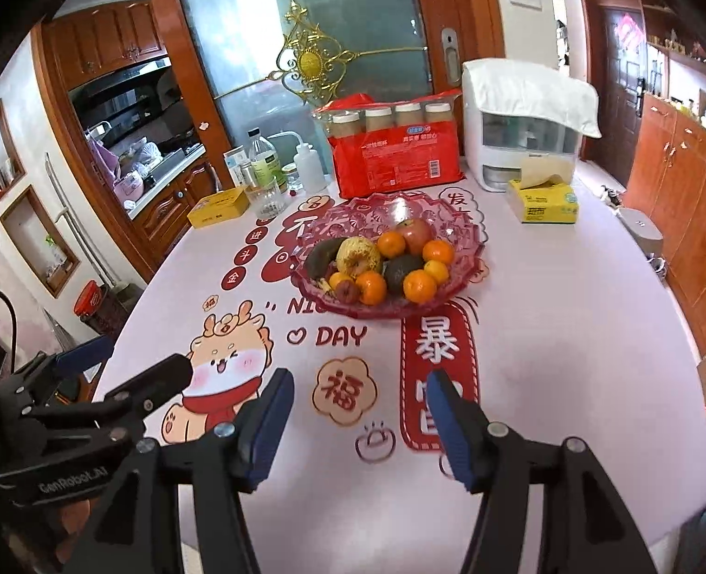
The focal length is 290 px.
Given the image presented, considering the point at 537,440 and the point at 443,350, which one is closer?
the point at 537,440

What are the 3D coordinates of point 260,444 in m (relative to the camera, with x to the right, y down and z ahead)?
(-0.027, 0.044, 0.068)

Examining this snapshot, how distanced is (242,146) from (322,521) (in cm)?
89.0

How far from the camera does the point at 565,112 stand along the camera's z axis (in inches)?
13.98

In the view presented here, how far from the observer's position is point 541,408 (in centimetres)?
25.4

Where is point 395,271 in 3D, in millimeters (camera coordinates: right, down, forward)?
(56, -21, 374)

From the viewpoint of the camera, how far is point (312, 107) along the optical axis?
66.2 cm

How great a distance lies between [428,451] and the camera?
25.8 cm

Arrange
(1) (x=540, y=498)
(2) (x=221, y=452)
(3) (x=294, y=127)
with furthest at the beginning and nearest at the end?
(3) (x=294, y=127) > (1) (x=540, y=498) > (2) (x=221, y=452)

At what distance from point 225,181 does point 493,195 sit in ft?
2.53

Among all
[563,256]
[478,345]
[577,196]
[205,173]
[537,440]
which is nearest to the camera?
[537,440]

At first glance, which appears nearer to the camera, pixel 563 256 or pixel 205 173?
pixel 563 256

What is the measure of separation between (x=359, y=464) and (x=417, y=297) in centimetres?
20.3

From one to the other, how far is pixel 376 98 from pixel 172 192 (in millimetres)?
1412

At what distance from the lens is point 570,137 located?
41.0cm

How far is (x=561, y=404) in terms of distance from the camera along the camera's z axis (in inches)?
9.76

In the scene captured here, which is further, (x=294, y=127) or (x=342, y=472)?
(x=294, y=127)

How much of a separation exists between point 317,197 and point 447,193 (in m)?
0.31

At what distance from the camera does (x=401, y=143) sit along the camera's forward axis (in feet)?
1.75

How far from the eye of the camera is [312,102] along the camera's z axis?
0.65 metres

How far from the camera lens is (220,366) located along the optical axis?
15.30 inches

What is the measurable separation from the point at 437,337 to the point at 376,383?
0.10 m

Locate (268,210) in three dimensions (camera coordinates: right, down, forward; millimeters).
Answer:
(-202, -183, 640)
